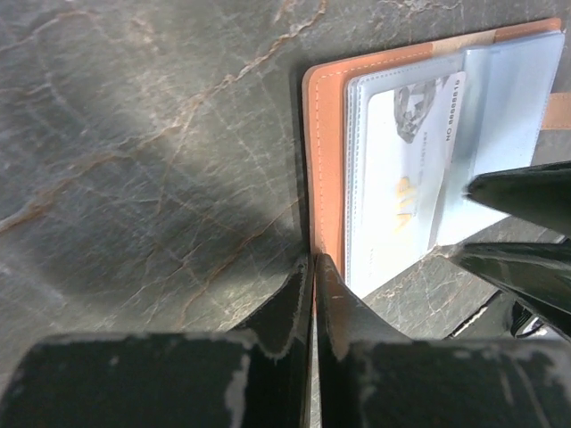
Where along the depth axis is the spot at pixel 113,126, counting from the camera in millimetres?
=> 95 millimeters
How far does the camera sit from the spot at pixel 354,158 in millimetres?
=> 137 millimeters
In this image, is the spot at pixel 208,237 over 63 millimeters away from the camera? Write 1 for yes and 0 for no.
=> 1
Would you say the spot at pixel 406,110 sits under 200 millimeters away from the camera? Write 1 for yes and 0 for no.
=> 1
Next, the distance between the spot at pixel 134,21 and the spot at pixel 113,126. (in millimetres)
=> 24 millimeters
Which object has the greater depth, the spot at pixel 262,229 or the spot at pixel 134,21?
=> The spot at pixel 262,229
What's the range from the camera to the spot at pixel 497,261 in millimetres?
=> 135 millimeters
